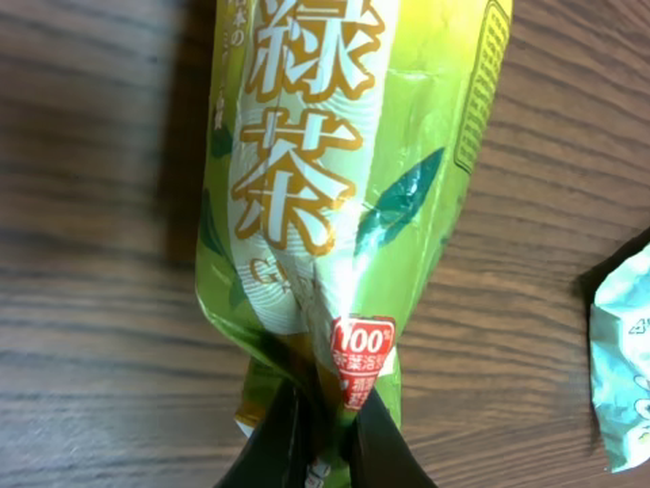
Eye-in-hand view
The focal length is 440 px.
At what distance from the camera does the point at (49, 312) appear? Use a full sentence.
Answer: In camera coordinates, the point at (49, 312) has a depth of 109 millimeters.
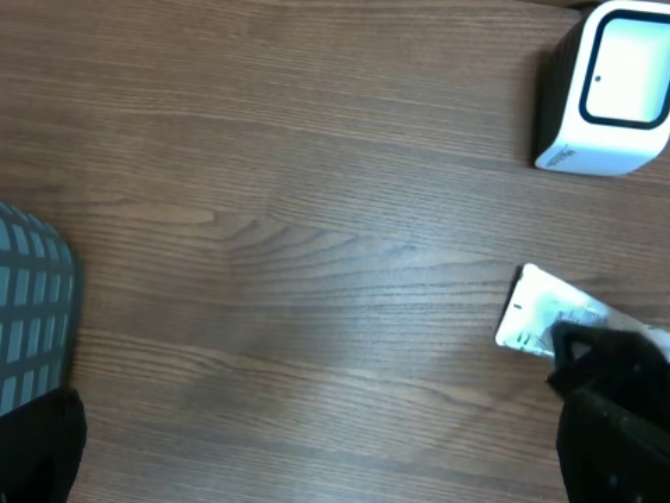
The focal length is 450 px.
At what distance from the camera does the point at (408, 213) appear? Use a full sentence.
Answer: In camera coordinates, the point at (408, 213) has a depth of 423 millimeters.
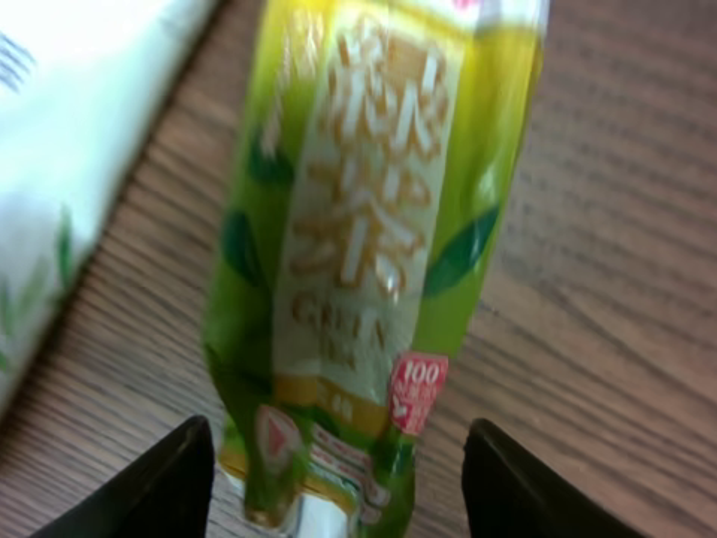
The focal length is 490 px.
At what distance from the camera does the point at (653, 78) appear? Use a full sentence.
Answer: In camera coordinates, the point at (653, 78) has a depth of 130 millimeters.
